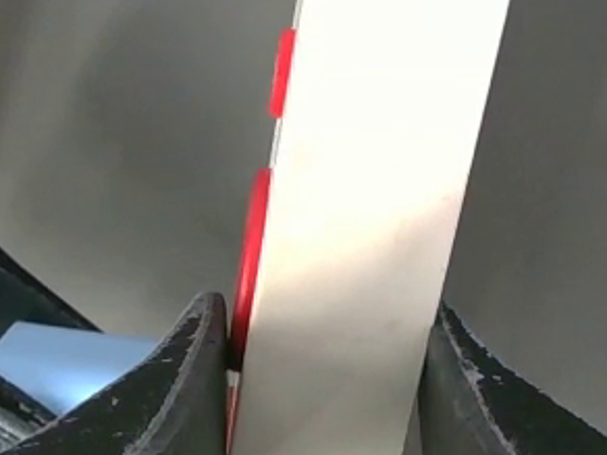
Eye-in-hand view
Between point (441, 231) and point (504, 341), what's closest to the camera?
(1) point (504, 341) (2) point (441, 231)
(2)

Which is farther from the spot the photo was taken from, point (576, 104) or the power strip near (368, 117)?
(1) point (576, 104) (2) the power strip near (368, 117)
(1)

Point (119, 393) vs point (285, 383): is the first one farther from the camera?
(1) No (2) Yes
(1)

If you measured from the camera, would point (50, 277) or point (452, 65) be closer?
(1) point (50, 277) (2) point (452, 65)
(2)

How far are point (504, 341) and point (119, 393) from each other?
(1) 220 mm (2) 103 mm (3) 150 mm
(2)

